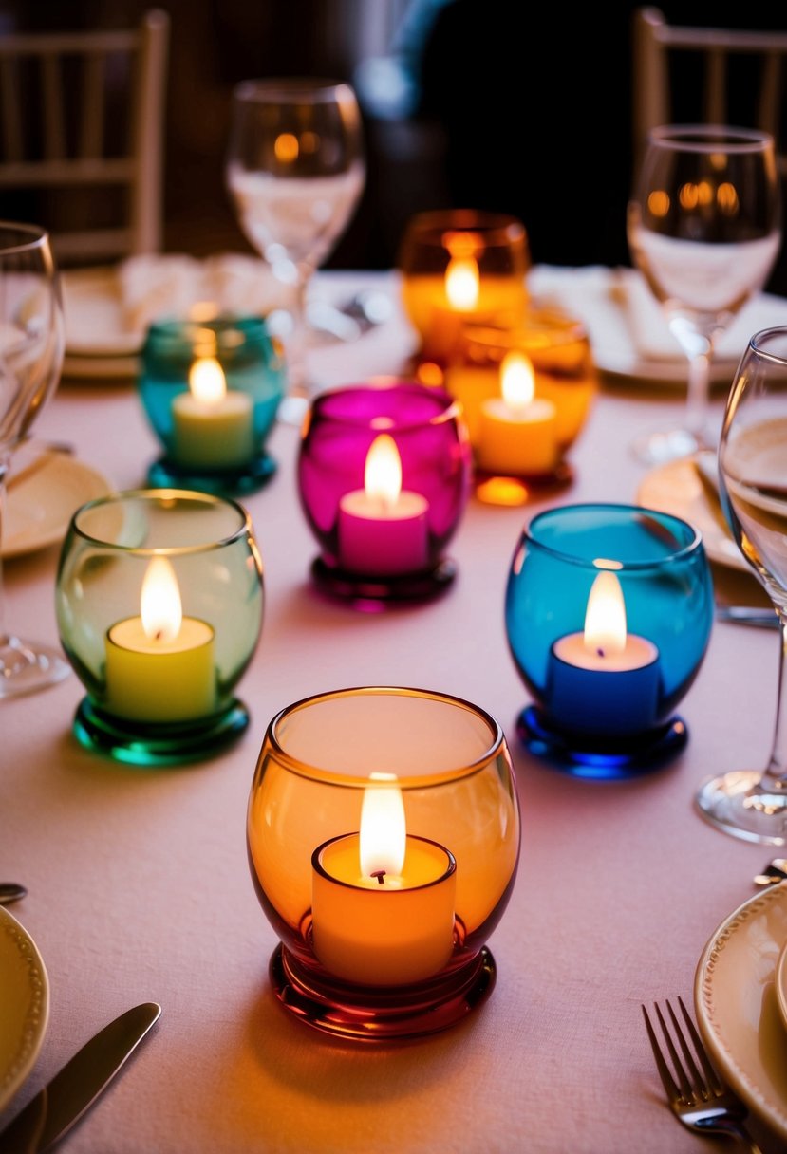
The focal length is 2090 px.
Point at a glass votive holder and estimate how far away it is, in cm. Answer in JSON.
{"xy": [382, 856], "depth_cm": 60.8}
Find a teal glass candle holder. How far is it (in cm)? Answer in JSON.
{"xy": [159, 621], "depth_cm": 73.0}
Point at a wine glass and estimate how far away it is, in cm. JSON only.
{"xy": [295, 187], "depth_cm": 108.1}
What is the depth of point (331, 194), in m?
1.09
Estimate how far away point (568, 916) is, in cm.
65.4
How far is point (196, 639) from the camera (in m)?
0.73
